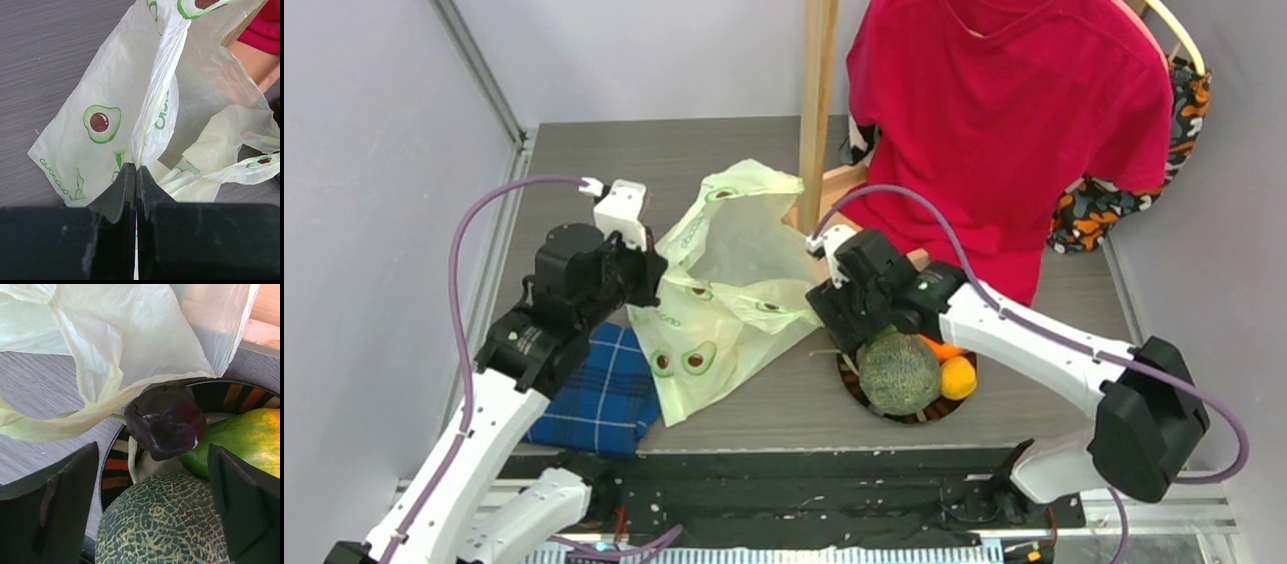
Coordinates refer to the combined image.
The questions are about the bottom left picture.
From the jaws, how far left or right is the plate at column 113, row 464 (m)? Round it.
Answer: 0.04 left
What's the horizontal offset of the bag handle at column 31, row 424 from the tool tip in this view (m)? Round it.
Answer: 0.04 left
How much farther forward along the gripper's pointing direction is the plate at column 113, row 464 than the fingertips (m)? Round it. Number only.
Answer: 0.03
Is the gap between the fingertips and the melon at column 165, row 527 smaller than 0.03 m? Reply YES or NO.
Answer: NO
